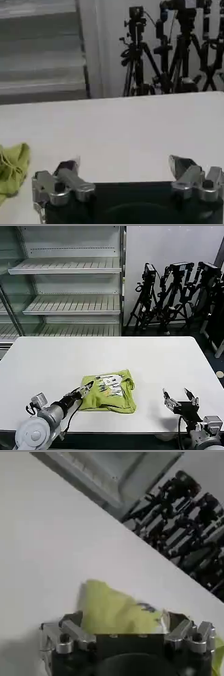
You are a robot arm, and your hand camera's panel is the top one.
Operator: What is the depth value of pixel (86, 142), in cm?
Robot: About 45 centimeters
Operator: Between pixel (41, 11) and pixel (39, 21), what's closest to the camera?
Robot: Pixel (41, 11)
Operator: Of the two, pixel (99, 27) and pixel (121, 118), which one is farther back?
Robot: Pixel (99, 27)
